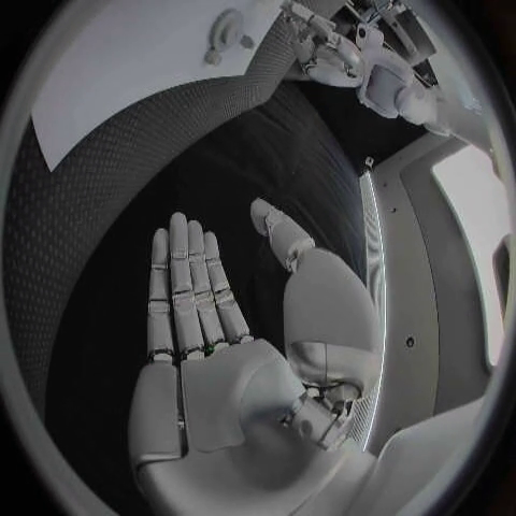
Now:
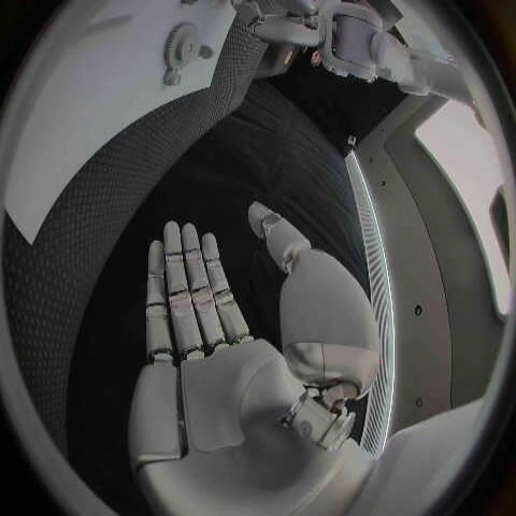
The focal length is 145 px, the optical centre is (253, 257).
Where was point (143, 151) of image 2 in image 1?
[171, 120]
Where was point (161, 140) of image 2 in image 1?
[189, 115]
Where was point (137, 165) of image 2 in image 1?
[163, 132]
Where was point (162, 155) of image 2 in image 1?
[187, 130]
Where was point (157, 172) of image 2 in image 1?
[179, 145]
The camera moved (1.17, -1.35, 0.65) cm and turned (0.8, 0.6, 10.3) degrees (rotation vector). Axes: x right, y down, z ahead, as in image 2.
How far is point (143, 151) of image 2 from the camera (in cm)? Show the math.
Same point in image 1: (171, 120)
Lens distortion: too large to triangulate
Depth ≈ 17.8 cm
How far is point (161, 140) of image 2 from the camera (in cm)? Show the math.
Same point in image 1: (189, 115)
Lens distortion: too large to triangulate
Depth ≈ 21.4 cm
